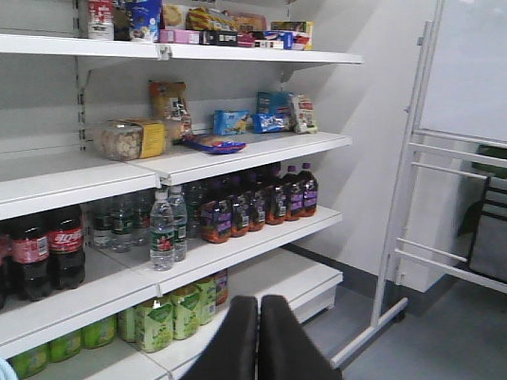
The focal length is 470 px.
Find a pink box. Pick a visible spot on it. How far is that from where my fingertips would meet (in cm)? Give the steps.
Where the fingertips would meet: pixel (259, 330), depth ≈ 12.0 cm
Pink box: pixel (183, 37), depth ≈ 118.9 cm
Ahead = object depth − fingertip depth = 118.9 − 12.0 = 106.9 cm
Right of the fingertips ≈ -19.0 cm
Down from the fingertips ≈ -47.6 cm
Straight-line distance = √(ahead² + right² + down²) = √(106.9² + (-19.0)² + (-47.6)²) = 118.6 cm
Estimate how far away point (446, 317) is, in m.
1.991
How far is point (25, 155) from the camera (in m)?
1.224
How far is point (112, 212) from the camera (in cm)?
137.4
